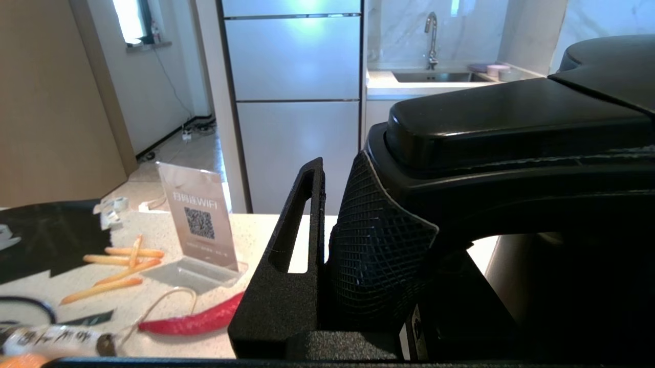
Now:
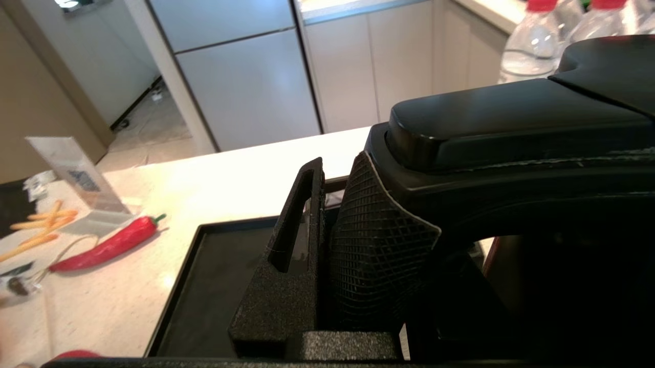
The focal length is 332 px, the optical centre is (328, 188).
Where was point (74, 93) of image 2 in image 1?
[115, 118]
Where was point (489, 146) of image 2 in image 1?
on the gripper
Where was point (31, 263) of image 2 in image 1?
[112, 313]
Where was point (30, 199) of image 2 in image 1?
[103, 227]
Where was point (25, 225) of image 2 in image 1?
[100, 258]
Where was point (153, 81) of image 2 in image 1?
[186, 121]
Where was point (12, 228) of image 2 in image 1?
[85, 259]
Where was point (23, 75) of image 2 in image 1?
[75, 94]
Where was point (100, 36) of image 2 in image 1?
[151, 73]
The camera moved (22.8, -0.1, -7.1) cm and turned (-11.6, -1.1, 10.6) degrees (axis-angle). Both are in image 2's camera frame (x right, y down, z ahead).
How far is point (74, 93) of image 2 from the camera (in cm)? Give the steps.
Same point in image 1: (115, 118)
Lens distortion: small
Without the rotation = (115, 118) rotated by (11.6, 1.1, -10.6) degrees = (97, 88)
Disparity in x = 97 - 74 = 23 px
Pixels from centre = 97 - 328 = -231 px
Depth = (focal length * move right - pixels from centre * move ahead) / disparity = (332 * 22.8 - (-231) * (-7.1)) / 23 = (7569.6 - 1640.1) / 23 = 5929.5 / 23 = 257.8 cm
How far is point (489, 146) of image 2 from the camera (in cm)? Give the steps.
Same point in image 1: it moves with the camera, so can't triangulate
Depth by eye ≈ 5.9 cm
